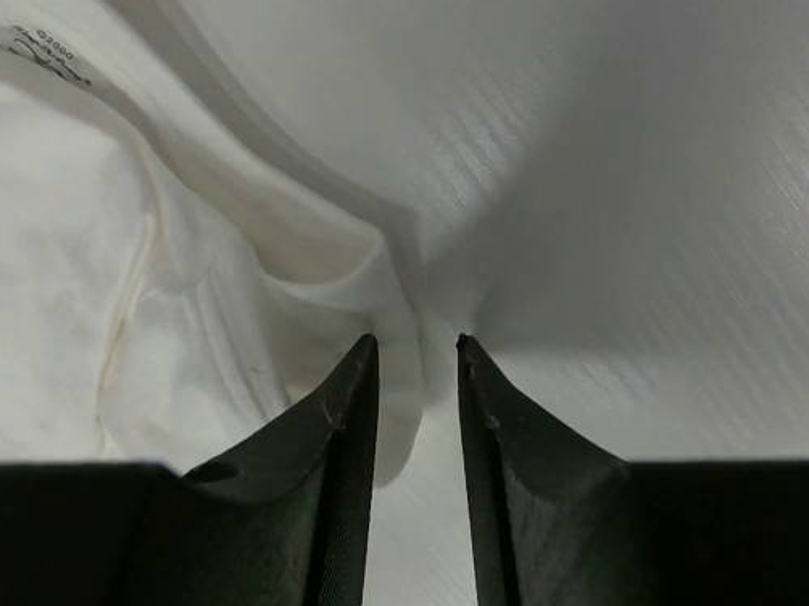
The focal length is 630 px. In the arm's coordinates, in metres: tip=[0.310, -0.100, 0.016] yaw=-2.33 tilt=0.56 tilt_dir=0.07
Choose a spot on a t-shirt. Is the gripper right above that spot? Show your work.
T-shirt: at (153, 245)
Spot straight below the gripper: (430, 331)
Offset right in the image ≈ -0.071 m
Offset up in the image ≈ 0.015 m
Image right, in the arm's axes = (cos(yaw), sin(yaw)) = (cos(-2.33), sin(-2.33)) = (-0.688, -0.725)
Image up, in the arm's axes = (-sin(yaw), cos(yaw)) = (0.725, -0.688)
Move = offset right * image right + offset up * image up = -0.071 * (-0.688, -0.725) + 0.015 * (0.725, -0.688) = (0.060, 0.041) m
Target = tip + move = (0.310, -0.100) + (0.060, 0.041) = (0.370, -0.059) m
Length of the move = sqrt(0.060^2 + 0.041^2) = 0.073 m
Lined up (within 0.02 m)? 0.073 >= 0.02, so no
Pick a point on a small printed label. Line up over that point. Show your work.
Small printed label: at (33, 44)
Spot straight below the gripper: (430, 331)
Offset right in the image ≈ -0.099 m
Offset up in the image ≈ 0.064 m
Image right, in the arm's axes = (cos(yaw), sin(yaw)) = (cos(-2.33), sin(-2.33)) = (-0.688, -0.725)
Image up, in the arm's axes = (-sin(yaw), cos(yaw)) = (0.725, -0.688)
Move = offset right * image right + offset up * image up = -0.099 * (-0.688, -0.725) + 0.064 * (0.725, -0.688) = (0.115, 0.028) m
Target = tip + move = (0.310, -0.100) + (0.115, 0.028) = (0.425, -0.072) m
Length of the move = sqrt(0.115^2 + 0.028^2) = 0.118 m
Already lined up (within 0.02 m)? 0.118 >= 0.02, so no
